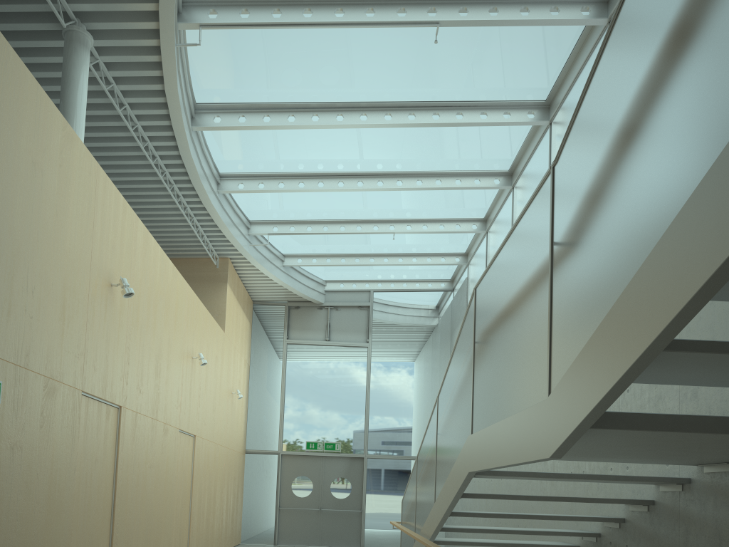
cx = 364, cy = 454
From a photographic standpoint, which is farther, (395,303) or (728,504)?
(395,303)

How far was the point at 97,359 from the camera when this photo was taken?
557cm

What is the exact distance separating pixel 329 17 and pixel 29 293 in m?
3.96

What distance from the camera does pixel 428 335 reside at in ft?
47.0

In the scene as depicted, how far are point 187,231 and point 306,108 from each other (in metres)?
3.46

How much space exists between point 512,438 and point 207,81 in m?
6.31

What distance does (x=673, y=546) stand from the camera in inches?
171

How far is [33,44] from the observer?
18.3 ft

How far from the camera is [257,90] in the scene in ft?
23.4

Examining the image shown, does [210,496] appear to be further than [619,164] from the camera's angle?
Yes

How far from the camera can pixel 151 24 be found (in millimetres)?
5390

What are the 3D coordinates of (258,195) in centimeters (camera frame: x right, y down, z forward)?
(-172, -421, 982)

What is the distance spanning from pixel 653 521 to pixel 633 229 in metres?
3.39

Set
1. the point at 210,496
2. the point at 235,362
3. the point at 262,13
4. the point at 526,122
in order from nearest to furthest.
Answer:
the point at 262,13, the point at 526,122, the point at 210,496, the point at 235,362

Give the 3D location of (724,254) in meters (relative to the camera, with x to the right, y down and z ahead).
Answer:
(0.79, -0.44, 1.32)

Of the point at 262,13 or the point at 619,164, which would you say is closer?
the point at 619,164

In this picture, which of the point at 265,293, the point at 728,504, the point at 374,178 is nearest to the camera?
the point at 728,504

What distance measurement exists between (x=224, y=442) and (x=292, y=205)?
444 centimetres

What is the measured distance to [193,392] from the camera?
907 cm

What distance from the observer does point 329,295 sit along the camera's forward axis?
564 inches

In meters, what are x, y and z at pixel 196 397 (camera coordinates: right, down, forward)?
(-2.58, -0.87, 9.30)

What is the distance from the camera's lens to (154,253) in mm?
7070

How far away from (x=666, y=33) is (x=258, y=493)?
1290 centimetres
